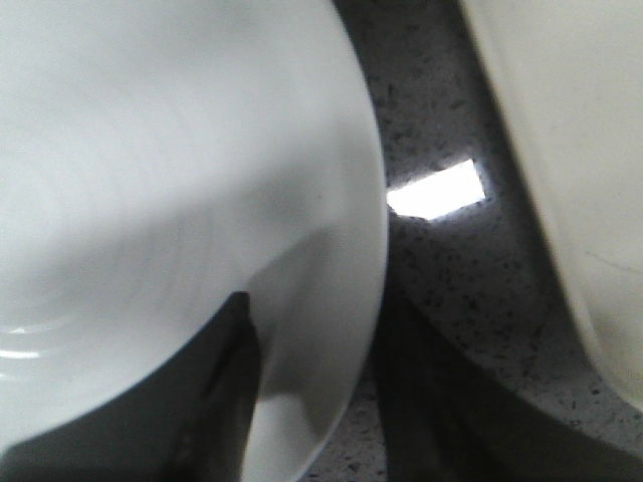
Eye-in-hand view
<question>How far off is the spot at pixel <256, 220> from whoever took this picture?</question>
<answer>4.5 inches</answer>
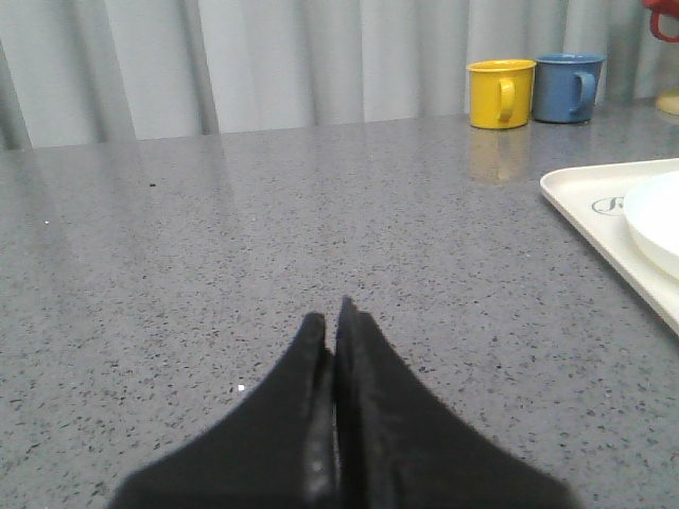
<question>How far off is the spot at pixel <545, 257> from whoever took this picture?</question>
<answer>12.4 inches</answer>
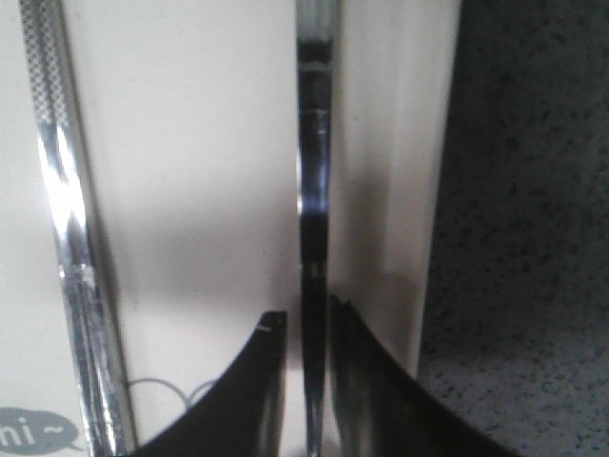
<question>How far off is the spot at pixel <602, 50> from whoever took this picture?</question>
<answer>4.2 inches</answer>
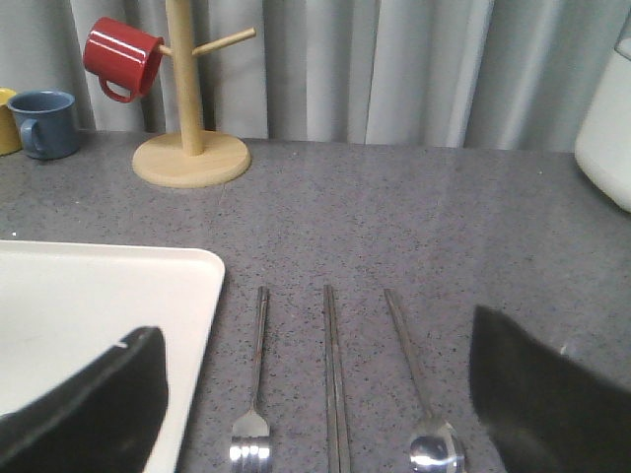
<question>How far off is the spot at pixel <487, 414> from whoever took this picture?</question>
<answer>4.3 inches</answer>
